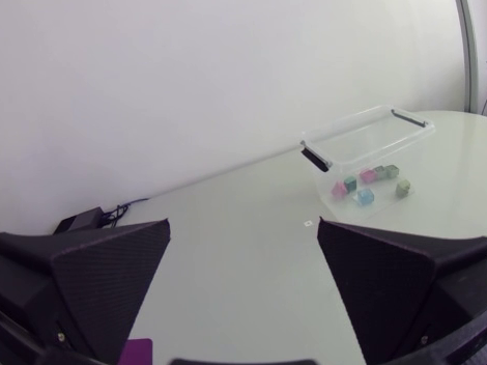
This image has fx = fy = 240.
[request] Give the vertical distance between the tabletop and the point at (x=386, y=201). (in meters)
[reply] 0.000
